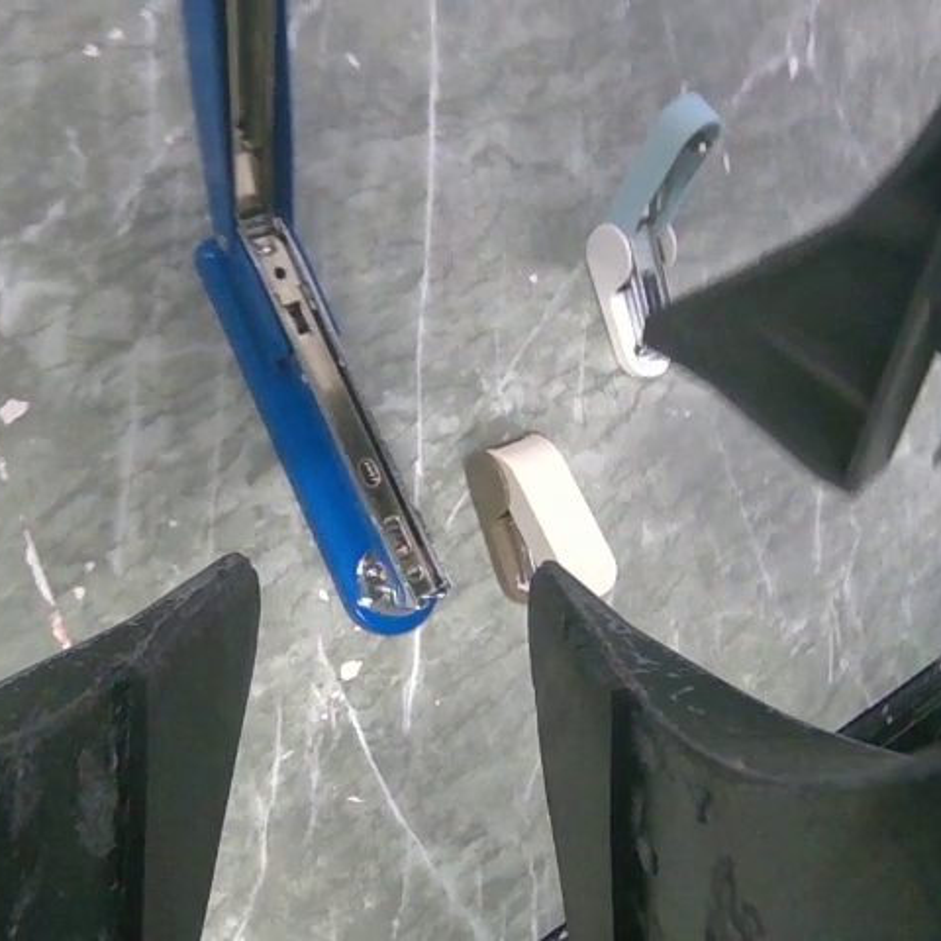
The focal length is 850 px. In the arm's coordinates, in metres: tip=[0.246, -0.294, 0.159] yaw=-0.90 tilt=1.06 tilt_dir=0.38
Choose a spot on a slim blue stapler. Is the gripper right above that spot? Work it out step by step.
Slim blue stapler: pixel (304, 375)
Spot straight below the gripper: (205, 566)
Error right in the image ≈ 0.024 m
Error up in the image ≈ 0.063 m
Image right, in the arm's axes = (cos(yaw), sin(yaw)) = (cos(-0.90), sin(-0.90)) = (0.622, -0.783)
Image up, in the arm's axes = (-sin(yaw), cos(yaw)) = (0.783, 0.622)
Move = error right × image right + error up × image up = 0.024 × (0.622, -0.783) + 0.063 × (0.783, 0.622) = (0.064, 0.020) m
Goal = tip + move = (0.246, -0.294) + (0.064, 0.020) = (0.310, -0.274) m
Distance to move = √(0.064² + 0.020²) = 0.067 m
Lined up (within 0.02 m)? 0.067 ≥ 0.02, so no
